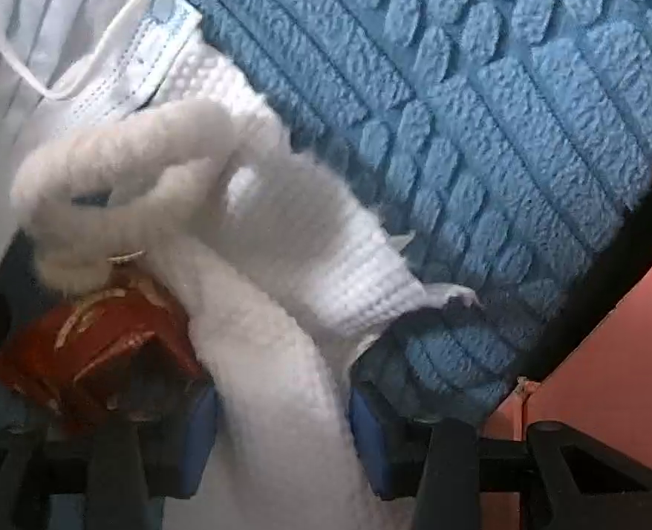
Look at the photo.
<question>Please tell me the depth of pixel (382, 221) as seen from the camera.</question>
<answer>5.4 inches</answer>
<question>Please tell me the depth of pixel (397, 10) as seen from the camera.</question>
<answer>4.0 inches</answer>
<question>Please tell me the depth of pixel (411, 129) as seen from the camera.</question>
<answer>4.7 inches</answer>
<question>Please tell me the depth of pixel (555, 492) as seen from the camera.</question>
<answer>2.6 inches</answer>
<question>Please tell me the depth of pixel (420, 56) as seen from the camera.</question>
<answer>4.2 inches</answer>
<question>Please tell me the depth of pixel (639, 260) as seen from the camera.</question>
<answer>4.6 inches</answer>
